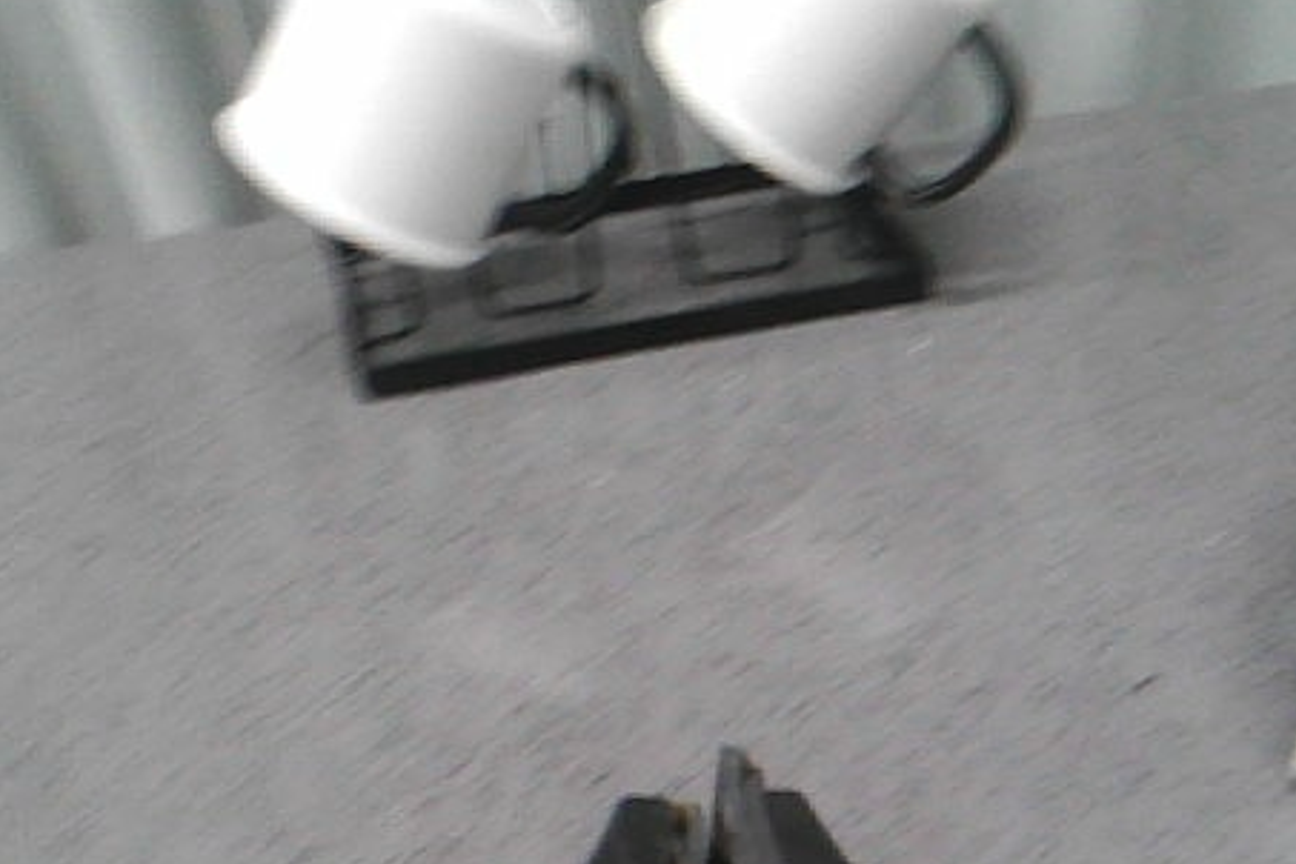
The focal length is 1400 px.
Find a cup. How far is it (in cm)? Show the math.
Location: (410, 67)
Edges: (278, 14), (606, 195)
Span in the image = sqrt((606 - 278)^2 + (195 - 14)^2) = 375 px
True span: about 12.3 cm
Depth = focal length * true span / span in the image = 1400 * 12.3 / 375 = 45.9 cm
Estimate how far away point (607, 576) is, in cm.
42.9
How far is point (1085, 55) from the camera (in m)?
0.685
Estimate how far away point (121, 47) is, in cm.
60.0
